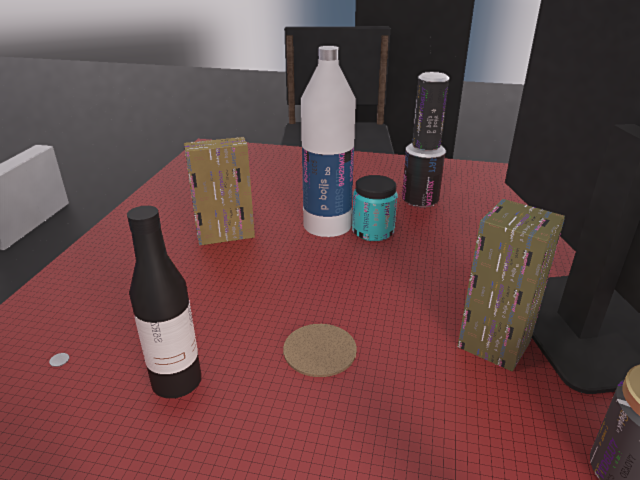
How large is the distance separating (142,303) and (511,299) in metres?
0.41

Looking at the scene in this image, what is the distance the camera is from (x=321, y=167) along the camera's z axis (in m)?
0.85

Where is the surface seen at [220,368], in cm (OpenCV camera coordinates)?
(-12.4, 16.0, 65.1)

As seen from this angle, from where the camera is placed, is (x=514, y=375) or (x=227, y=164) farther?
(x=227, y=164)

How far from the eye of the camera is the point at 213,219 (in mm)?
880

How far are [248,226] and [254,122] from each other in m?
2.90

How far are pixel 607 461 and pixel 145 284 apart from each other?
1.589 feet

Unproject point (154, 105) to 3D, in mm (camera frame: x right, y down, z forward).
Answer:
(-1276, -1037, 4018)

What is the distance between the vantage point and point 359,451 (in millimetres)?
548

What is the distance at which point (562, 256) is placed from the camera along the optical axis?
34.11 inches

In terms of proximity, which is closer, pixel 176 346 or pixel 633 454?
pixel 633 454

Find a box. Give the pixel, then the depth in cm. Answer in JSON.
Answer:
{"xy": [220, 189], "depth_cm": 85.6}

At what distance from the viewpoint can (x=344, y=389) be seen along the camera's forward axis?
0.62 metres

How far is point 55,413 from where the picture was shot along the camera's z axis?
0.59 meters

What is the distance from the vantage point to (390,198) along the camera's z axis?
872mm

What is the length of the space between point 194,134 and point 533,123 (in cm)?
295.5

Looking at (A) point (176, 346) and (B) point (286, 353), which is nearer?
(A) point (176, 346)

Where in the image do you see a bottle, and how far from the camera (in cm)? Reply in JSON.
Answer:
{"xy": [327, 148], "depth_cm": 83.6}

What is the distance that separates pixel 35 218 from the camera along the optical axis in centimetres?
240.0
